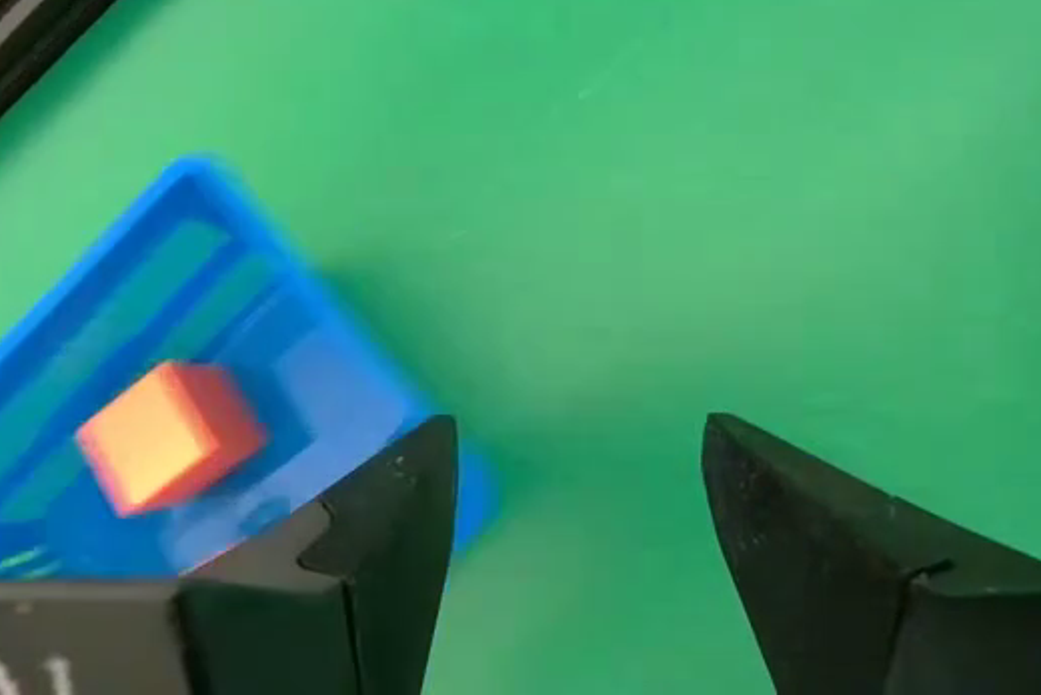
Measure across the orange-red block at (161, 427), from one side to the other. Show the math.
Physical size: about 3.7 cm
Edge pixels: (132, 384), (205, 490)
Apparent size = sqrt((205 - 132)^2 + (490 - 384)^2) = 129 px
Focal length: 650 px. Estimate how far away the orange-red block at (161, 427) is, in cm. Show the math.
Distance from the camera = focal length * physical size / apparent size = 650 * 3.7 / 129 = 18.6 cm
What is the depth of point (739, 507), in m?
0.09
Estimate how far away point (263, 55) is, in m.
0.22
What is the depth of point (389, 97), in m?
0.21
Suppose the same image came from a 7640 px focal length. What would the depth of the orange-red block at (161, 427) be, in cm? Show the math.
Distance from the camera = focal length * physical size / apparent size = 7640 * 3.7 / 129 = 219.1 cm
